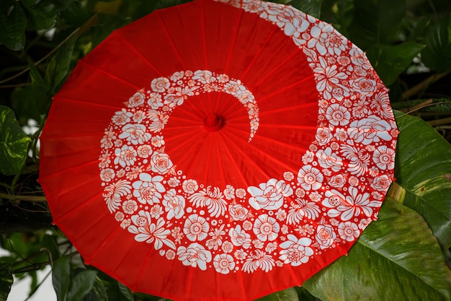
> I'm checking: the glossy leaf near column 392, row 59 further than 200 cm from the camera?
No
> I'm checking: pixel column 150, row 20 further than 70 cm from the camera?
Yes
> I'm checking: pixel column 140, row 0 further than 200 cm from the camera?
No
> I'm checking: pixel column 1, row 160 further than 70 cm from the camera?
Yes
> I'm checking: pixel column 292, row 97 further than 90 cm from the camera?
Yes
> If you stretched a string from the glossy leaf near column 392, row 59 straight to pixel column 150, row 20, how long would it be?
589 mm
